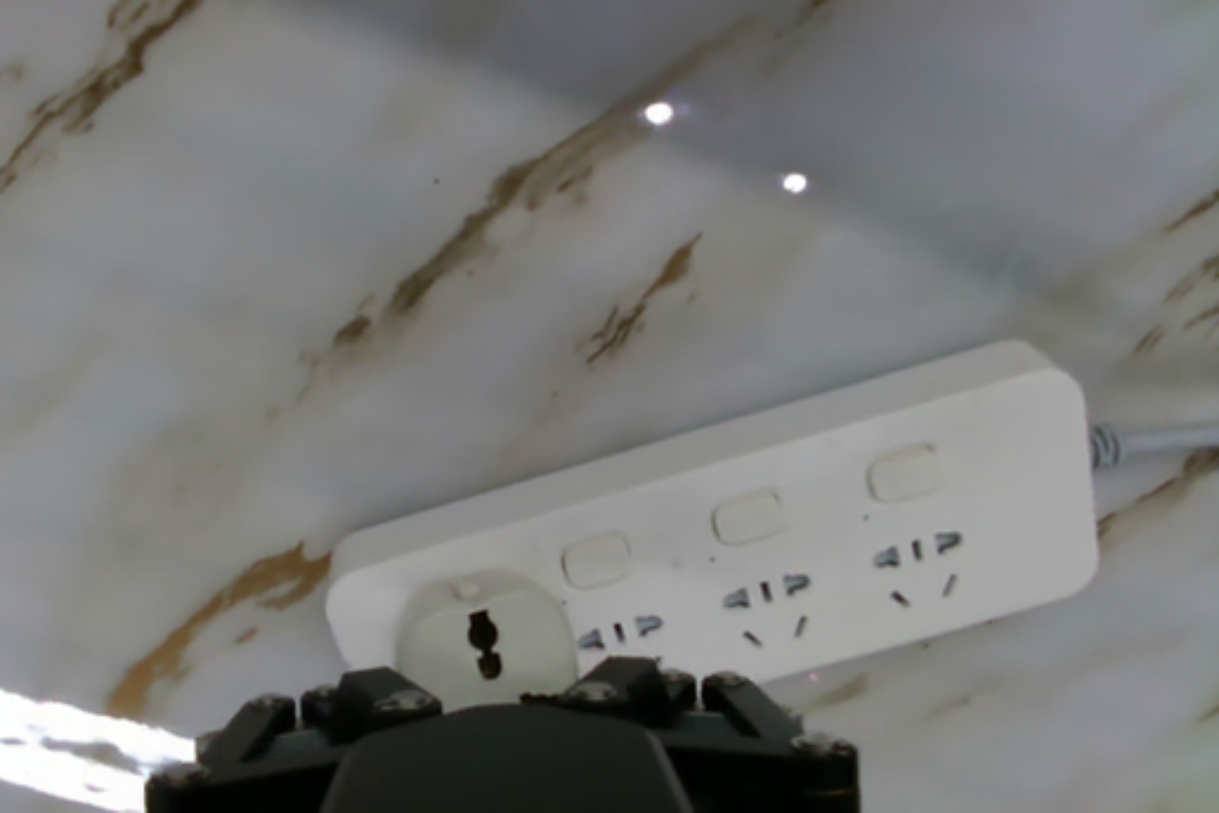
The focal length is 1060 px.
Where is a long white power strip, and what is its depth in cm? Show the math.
Position in the image: (863, 518)
Edges: (355, 666), (1088, 454)
Apparent span = √((1088 − 355)² + (666 − 454)²) = 763 px
True span ≈ 20.7 cm
Distance from the camera = focal length × true span ÷ apparent span = 1060 × 20.7 ÷ 763 = 28.8 cm
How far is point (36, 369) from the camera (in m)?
0.290
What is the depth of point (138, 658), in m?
0.329
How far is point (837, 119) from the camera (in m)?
0.276
